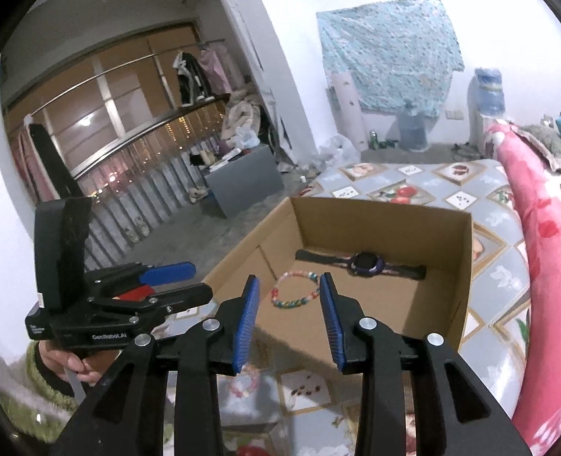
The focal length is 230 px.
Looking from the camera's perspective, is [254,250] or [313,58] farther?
[313,58]

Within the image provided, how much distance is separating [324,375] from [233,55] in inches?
96.12

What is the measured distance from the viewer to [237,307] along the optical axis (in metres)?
0.091

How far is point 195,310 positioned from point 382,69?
1.951m

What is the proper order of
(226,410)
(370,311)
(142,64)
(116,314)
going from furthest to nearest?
1. (142,64)
2. (370,311)
3. (226,410)
4. (116,314)

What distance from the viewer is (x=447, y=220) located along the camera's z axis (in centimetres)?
20.6

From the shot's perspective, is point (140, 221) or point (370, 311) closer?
point (370, 311)

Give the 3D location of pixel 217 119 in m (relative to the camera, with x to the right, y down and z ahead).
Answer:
(-0.708, -1.194, 2.237)

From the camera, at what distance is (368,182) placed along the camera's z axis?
1.626 feet

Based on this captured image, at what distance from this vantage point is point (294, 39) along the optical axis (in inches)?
47.99

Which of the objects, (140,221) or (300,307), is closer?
(300,307)

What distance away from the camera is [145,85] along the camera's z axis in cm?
171.3

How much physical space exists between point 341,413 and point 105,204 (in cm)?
230.2

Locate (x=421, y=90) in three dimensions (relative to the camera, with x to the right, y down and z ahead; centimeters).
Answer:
(109.9, -109.5, 128.7)

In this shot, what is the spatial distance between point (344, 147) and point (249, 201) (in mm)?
984

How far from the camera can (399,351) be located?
63mm

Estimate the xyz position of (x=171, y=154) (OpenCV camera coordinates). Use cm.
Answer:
(-111.3, -75.1, 204.3)

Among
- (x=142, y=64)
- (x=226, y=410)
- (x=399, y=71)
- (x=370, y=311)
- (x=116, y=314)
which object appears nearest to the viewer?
(x=116, y=314)

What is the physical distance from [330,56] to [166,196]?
2.025 m

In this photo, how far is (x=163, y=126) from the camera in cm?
189.7

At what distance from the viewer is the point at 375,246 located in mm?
311

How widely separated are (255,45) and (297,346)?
5.806ft

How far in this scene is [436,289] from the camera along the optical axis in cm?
24.4
